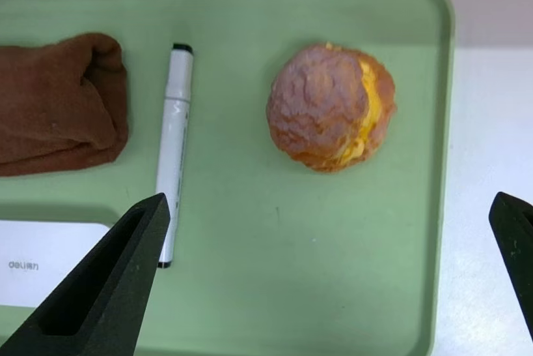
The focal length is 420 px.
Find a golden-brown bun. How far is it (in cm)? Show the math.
Position in the image: (331, 106)
Opposite edges: (305, 165), (353, 49)
Apparent size = sqrt((353 - 305)^2 + (165 - 49)^2) = 126 px
True size: about 7.0 cm
Depth = focal length * true size / apparent size = 420 * 7.0 / 126 = 23.3 cm
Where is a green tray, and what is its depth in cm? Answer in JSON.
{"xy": [327, 301], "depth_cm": 29.3}
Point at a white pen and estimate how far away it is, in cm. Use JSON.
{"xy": [175, 137], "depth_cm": 28.3}
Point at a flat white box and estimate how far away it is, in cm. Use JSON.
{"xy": [21, 261], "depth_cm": 28.6}
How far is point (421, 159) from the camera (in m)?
0.275
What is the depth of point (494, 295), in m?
0.279
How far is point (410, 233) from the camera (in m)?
0.281
